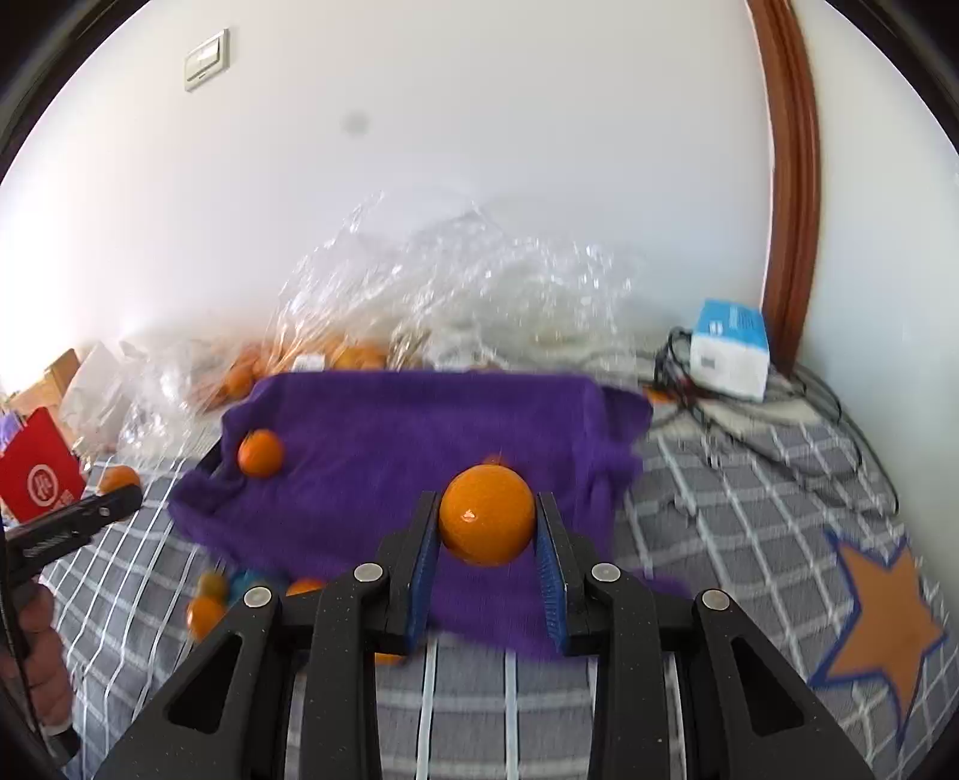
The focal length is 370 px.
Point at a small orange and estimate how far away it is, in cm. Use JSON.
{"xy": [487, 515], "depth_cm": 10.2}
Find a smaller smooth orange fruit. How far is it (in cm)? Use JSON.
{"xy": [204, 610], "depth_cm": 15.4}
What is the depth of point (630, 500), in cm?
23.7
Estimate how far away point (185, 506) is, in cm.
21.6
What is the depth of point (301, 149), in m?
0.34
